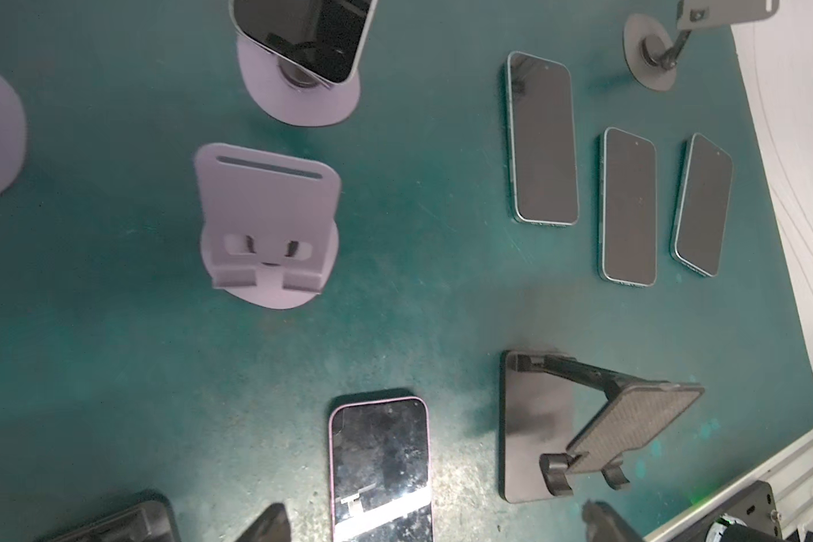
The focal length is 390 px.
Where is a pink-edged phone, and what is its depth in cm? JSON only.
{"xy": [383, 532], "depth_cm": 27.4}
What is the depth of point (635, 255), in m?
0.39
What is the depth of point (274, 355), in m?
0.26
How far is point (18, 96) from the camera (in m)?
0.22
